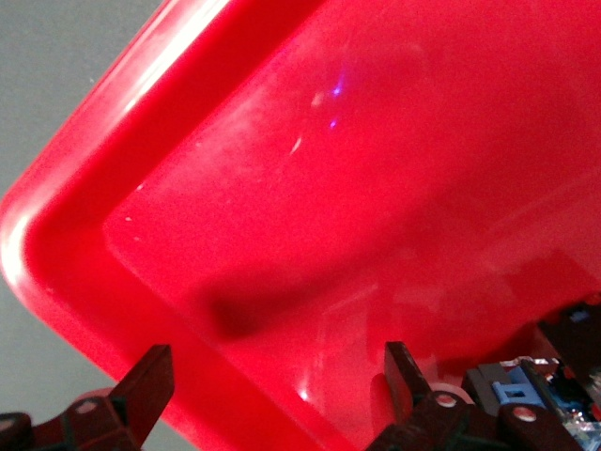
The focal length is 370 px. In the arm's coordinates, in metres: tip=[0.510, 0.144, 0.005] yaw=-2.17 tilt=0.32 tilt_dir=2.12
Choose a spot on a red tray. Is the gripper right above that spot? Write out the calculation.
Red tray: at (357, 170)
Spot straight below the gripper: (284, 351)
Error right in the image ≈ 0.032 m
Error up in the image ≈ 0.088 m
Image right, in the arm's axes = (cos(yaw), sin(yaw)) = (cos(-2.17), sin(-2.17)) = (-0.564, -0.826)
Image up, in the arm's axes = (-sin(yaw), cos(yaw)) = (0.826, -0.564)
Move = error right · image right + error up · image up = 0.032 · (-0.564, -0.826) + 0.088 · (0.826, -0.564) = (0.055, -0.076) m
Target = tip + move = (0.510, 0.144) + (0.055, -0.076) = (0.565, 0.068) m
Length of the move = √(0.055² + (-0.076)²) = 0.094 m
Lined up (within 0.02 m)? 0.094 ≥ 0.02, so no
